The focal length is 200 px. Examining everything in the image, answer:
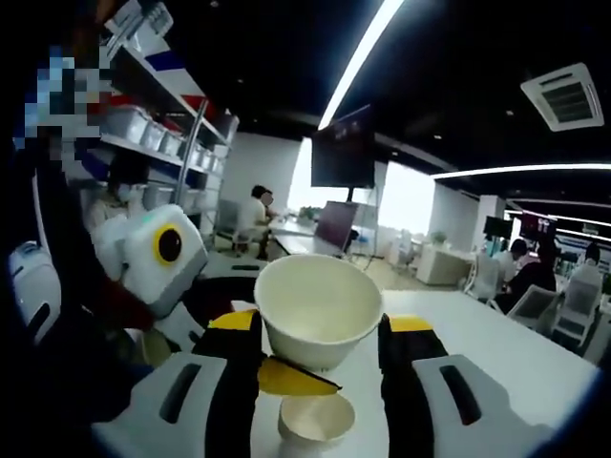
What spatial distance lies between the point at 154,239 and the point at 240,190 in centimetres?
499.0

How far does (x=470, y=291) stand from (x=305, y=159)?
4.412 meters

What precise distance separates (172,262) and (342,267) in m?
0.124

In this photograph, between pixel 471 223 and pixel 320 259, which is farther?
pixel 471 223

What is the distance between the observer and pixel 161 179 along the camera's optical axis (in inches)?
77.67

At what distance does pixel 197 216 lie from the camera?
308.4 cm

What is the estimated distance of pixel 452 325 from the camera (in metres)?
0.532

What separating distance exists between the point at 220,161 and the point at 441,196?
5964mm

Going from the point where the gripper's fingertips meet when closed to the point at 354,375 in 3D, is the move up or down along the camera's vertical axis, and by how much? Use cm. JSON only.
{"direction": "down", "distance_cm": 25.0}

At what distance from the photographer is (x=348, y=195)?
41.34 inches

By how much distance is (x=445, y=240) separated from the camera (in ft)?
12.759

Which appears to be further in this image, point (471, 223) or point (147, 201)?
point (471, 223)

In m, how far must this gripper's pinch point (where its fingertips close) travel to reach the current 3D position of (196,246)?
0.117

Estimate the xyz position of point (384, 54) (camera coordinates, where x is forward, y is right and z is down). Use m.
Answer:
(1.594, 0.748, -1.876)

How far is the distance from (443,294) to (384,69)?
8.133ft

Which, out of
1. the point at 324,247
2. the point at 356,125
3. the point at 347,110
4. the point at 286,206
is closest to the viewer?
the point at 356,125

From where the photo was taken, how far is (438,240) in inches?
152.11

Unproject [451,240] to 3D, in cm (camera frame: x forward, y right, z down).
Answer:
(545.9, 427.8, 60.1)

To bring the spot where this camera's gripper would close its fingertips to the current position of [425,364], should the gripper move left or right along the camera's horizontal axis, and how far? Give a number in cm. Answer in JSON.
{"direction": "right", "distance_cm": 2.4}

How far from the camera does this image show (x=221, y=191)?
3.623 m

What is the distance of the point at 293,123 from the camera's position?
412.7 cm

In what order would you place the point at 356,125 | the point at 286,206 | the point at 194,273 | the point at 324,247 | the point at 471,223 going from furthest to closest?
1. the point at 471,223
2. the point at 286,206
3. the point at 324,247
4. the point at 356,125
5. the point at 194,273

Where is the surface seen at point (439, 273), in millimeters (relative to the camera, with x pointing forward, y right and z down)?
(3307, 2353, 987)

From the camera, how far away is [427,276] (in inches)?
132.91

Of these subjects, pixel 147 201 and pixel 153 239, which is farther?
pixel 147 201

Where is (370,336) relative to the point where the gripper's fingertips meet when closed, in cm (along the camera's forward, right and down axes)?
(34.4, 13.3, 25.4)

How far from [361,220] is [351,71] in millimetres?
3832
